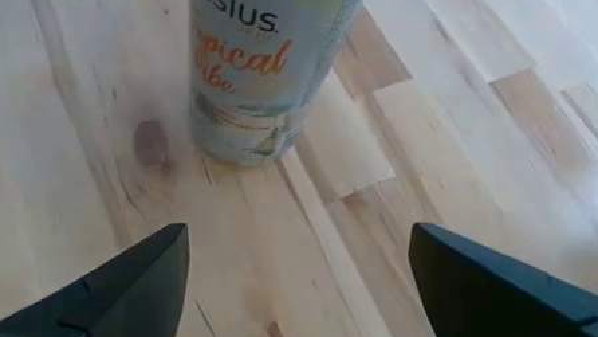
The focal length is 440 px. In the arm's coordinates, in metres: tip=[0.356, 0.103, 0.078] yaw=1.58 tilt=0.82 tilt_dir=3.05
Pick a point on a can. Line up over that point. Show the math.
Can: at (270, 44)
Where the gripper would land: (264, 298)
Gap right in the picture ≈ -0.008 m
Gap up in the picture ≈ 0.062 m
Picture right, in the arm's axes = (cos(yaw), sin(yaw)) = (cos(1.58), sin(1.58)) = (-0.009, 1.000)
Picture up, in the arm's axes = (-sin(yaw), cos(yaw)) = (-1.000, -0.009)
Move = gap right · picture right + gap up · picture up = -0.008 · (-0.009, 1.000) + 0.062 · (-1.000, -0.009) = (-0.062, -0.009) m
Target = tip + move = (0.356, 0.103) + (-0.062, -0.009) = (0.294, 0.094) m
Length of the move = √((-0.062)² + (-0.009)²) = 0.063 m
Lined up to begin with (within 0.02 m)? 0.063 ≥ 0.02, so no
